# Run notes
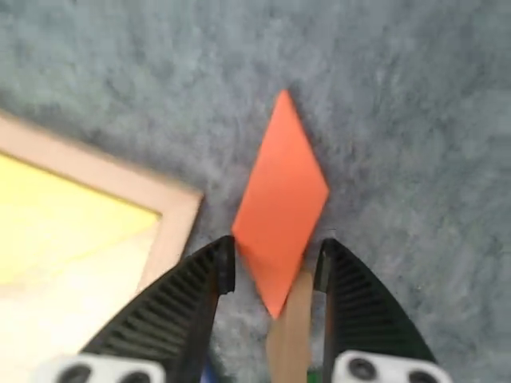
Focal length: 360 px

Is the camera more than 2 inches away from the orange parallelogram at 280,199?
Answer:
Yes.
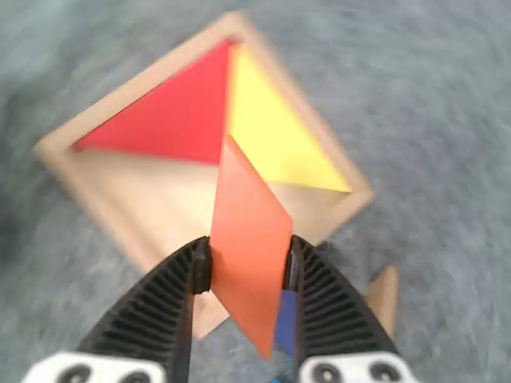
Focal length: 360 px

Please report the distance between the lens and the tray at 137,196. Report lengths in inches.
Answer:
7.0 inches.
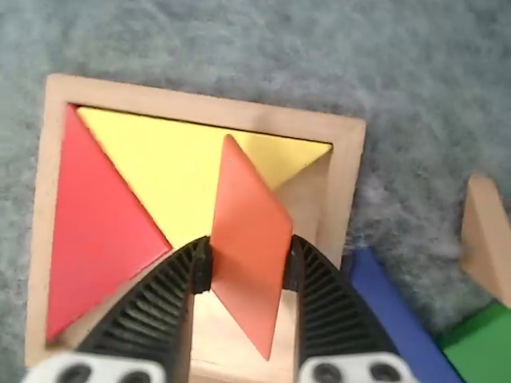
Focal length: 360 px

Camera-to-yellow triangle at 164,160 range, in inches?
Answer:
5.5 inches.
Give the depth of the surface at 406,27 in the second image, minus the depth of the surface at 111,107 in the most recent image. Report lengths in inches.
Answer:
2.6 inches.
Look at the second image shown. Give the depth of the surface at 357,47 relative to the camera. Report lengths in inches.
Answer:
8.0 inches.
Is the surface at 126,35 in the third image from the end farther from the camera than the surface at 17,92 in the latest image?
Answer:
No.
